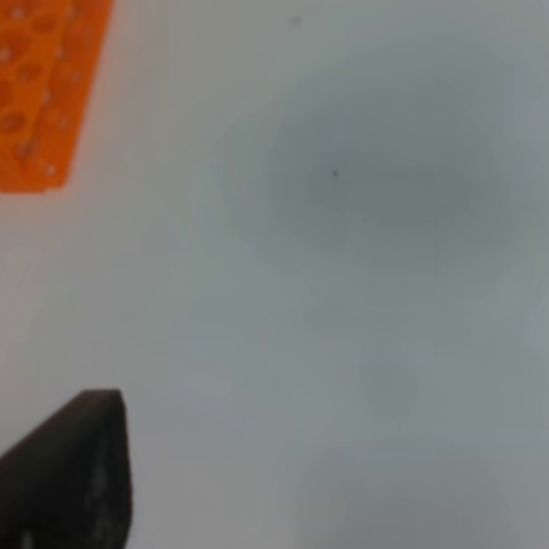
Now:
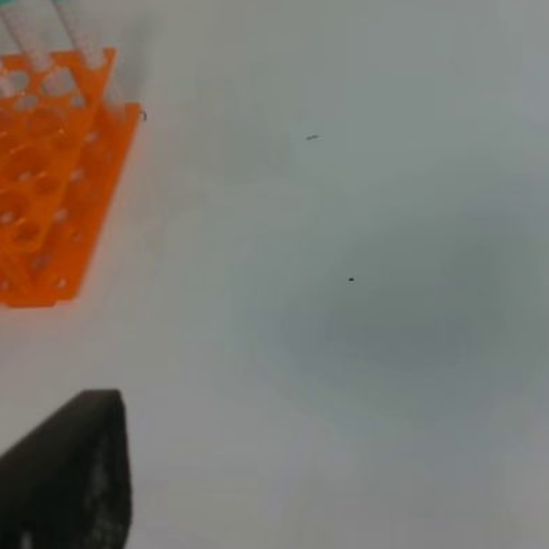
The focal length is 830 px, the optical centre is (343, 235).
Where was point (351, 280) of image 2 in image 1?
[336, 174]
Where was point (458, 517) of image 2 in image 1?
[433, 399]
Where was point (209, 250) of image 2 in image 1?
[195, 137]
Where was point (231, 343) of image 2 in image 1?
[220, 232]
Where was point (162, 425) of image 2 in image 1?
[157, 310]
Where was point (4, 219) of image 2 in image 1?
out of view
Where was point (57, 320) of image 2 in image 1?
[48, 205]
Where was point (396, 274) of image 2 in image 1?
[380, 166]
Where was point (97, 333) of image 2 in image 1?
[88, 220]
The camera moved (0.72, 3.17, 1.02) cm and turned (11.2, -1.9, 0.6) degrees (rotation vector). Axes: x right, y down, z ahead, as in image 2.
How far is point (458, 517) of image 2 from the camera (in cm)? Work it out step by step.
In image 1: (433, 399)
Lens distortion: small
With the camera's turn undone = (433, 399) rotated by (-11.2, 1.9, -0.6) degrees = (470, 577)
Parallax in y = 577 − 517 = 60 px
Pixels from centre = 577 − 235 = 342 px
Depth = (focal length × move down − pixels from centre × move ahead) ÷ parallax = (830 × 3.17 − 342 × 1.02) ÷ 60 = (2631.1 − 348.84) ÷ 60 = 2282.26 ÷ 60 = 38.0 cm
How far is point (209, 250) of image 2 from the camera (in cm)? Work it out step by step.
In image 1: (195, 137)
Lens distortion: small
With the camera's turn undone = (195, 137) rotated by (-11.2, 1.9, -0.6) degrees = (224, 301)
Parallax in y = 301 − 250 = 51 px
Pixels from centre = 301 − 235 = 66 px
Depth = (focal length × move down − pixels from centre × move ahead) ÷ parallax = (830 × 3.17 − 66 × 1.02) ÷ 51 = (2631.1 − 67.32) ÷ 51 = 2563.78 ÷ 51 = 50.3 cm
